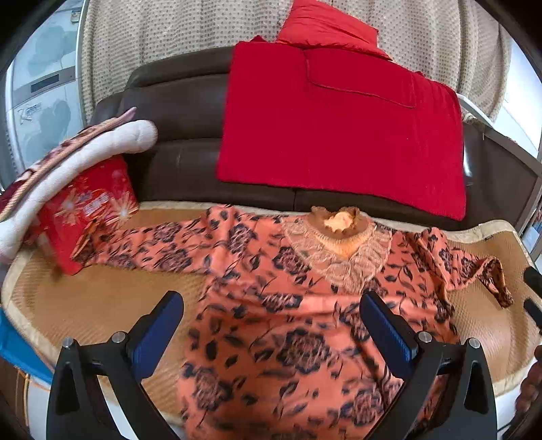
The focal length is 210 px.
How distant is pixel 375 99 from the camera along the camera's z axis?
0.427 meters

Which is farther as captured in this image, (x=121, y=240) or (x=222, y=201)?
(x=222, y=201)

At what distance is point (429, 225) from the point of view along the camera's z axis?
475 millimetres

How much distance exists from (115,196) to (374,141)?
0.692 metres

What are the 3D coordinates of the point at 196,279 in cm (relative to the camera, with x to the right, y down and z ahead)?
(-10.7, 7.0, 28.7)

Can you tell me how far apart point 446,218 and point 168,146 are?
32.97 inches

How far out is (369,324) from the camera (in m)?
0.095

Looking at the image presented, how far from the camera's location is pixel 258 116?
1.538 ft

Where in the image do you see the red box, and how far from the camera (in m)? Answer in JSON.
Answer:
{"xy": [91, 210], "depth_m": 0.372}

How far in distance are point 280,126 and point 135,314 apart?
487 mm

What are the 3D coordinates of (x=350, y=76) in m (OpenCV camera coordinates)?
(0.226, -0.432, 0.432)

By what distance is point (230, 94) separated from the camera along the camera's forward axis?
47.1 centimetres

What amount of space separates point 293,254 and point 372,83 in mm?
527

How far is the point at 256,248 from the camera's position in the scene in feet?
1.158

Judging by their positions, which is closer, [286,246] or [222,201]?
[286,246]

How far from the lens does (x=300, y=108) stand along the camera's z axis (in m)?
0.456

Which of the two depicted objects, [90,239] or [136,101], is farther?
[136,101]

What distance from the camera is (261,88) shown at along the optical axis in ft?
1.518
